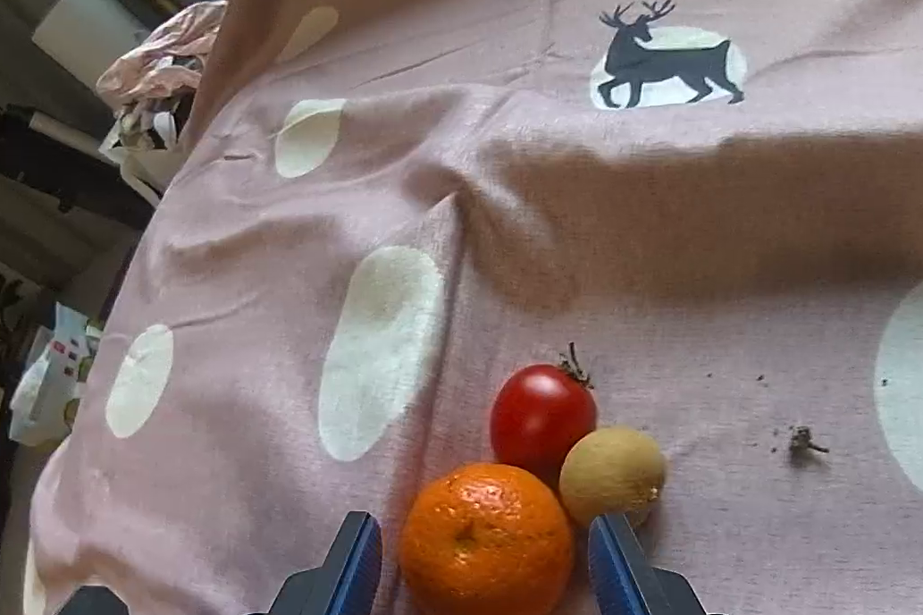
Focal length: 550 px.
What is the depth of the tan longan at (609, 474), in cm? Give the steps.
Real size ≈ 2.6 cm
Opposite edges: (558, 480), (667, 469)
Apparent size = √((667 − 558)² + (480 − 469)²) = 110 px
Distance from the camera = focal length × real size ÷ apparent size = 550 × 2.6 ÷ 110 = 13.0 cm
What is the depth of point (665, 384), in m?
0.147
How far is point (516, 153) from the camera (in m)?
0.161
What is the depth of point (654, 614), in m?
0.079
